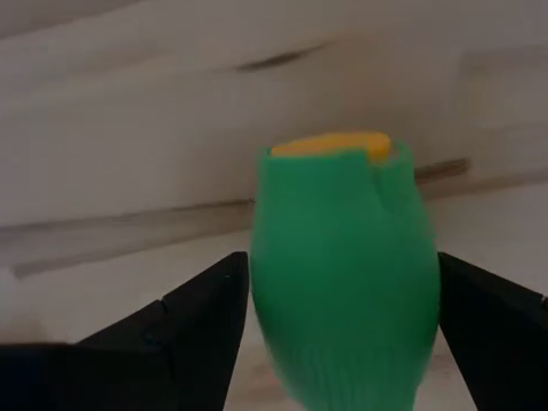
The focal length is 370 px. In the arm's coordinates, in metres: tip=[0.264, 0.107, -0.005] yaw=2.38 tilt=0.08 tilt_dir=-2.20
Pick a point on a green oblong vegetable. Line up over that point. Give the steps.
Green oblong vegetable: at (344, 274)
Going straight down, the gripper lands at: (340, 273)
Offset right in the picture ≈ -0.001 m
Offset up in the picture ≈ 0.011 m
Picture right, in the arm's axes = (cos(yaw), sin(yaw)) = (cos(2.38), sin(2.38)) = (-0.724, 0.690)
Picture up, in the arm's axes = (-sin(yaw), cos(yaw)) = (-0.690, -0.724)
Move = offset right · picture right + offset up · picture up = -0.001 · (-0.724, 0.690) + 0.011 · (-0.690, -0.724) = (-0.007, -0.009) m
Goal = tip + move = (0.264, 0.107) + (-0.007, -0.009) = (0.257, 0.098) m
Length of the move = √((-0.007)² + (-0.009)²) = 0.011 m
Lined up before moving (within 0.02 m)? 0.011 < 0.02, so yes
